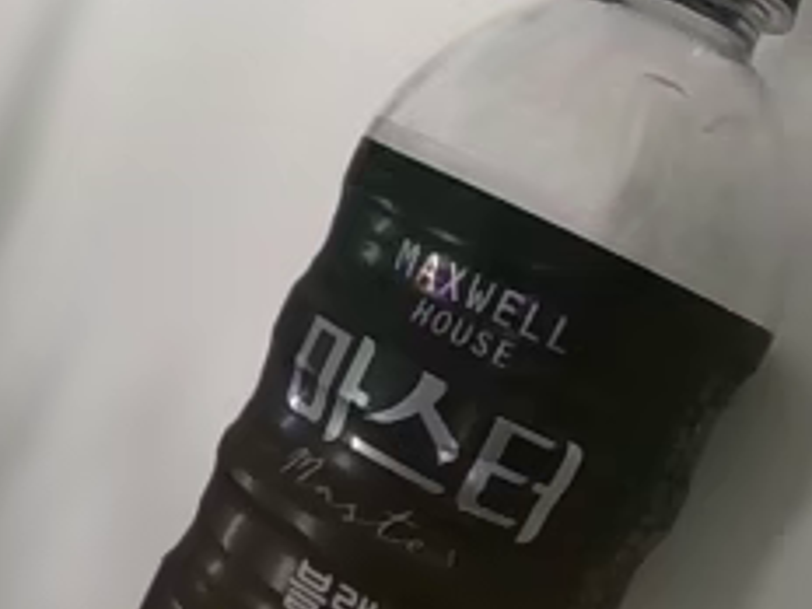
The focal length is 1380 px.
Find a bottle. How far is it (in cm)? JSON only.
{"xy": [516, 334], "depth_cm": 18.4}
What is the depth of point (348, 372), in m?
0.194
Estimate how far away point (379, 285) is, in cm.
19.4
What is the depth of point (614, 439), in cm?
18.9
